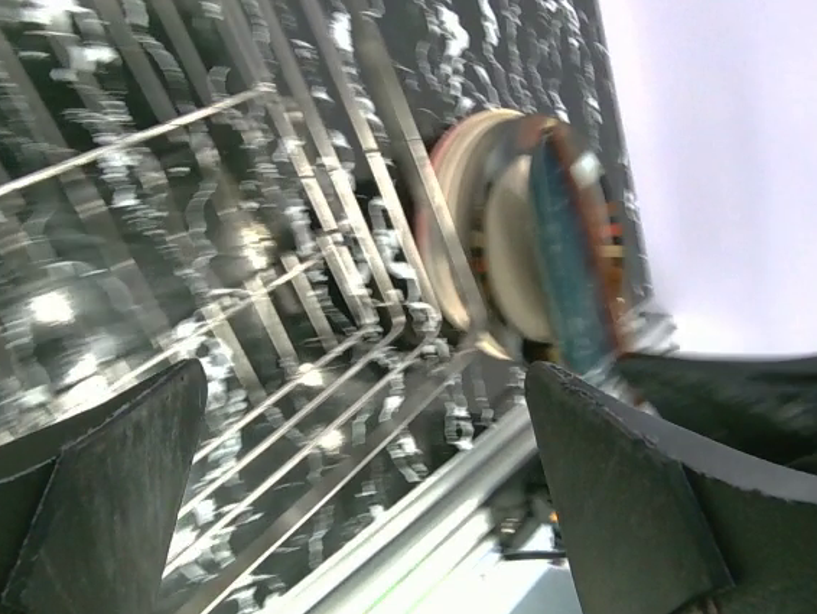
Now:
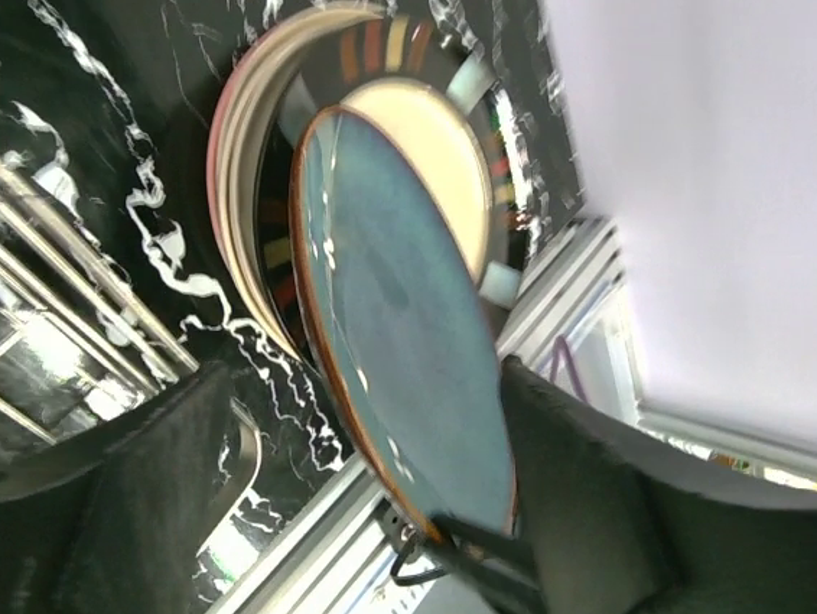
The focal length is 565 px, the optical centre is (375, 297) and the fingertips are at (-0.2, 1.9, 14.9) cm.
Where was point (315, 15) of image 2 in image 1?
[493, 114]
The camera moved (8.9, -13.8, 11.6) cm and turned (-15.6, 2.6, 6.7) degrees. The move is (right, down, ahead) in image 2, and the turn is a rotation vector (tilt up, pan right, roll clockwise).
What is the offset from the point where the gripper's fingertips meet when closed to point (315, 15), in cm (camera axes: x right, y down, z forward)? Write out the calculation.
Match in image 1: (493, 114)
Lens distortion: small
Without the rotation = (493, 114) rotated by (15.6, -2.6, -6.7) degrees = (446, -88)
Parallax in x = 446 - 315 = 131 px
Pixels from centre = 446 - 375 = 71 px
Depth = (focal length * move right - pixels from centre * move ahead) / parallax = (565 * 8.9 - 71 * 11.6) / 131 = (5028.5 - 823.6) / 131 = 4204.9 / 131 = 32.1 cm
Right of the camera ≈ -3.5 cm
Down from the camera ≈ -16.2 cm
From the fingertips = (right, down, depth) - fingertips = (-3.5, -16.2, 32.1) - (-0.2, 1.9, 14.9) = (-3.3, -18.1, 17.2) cm
Would closing now pinch that exact spot? no
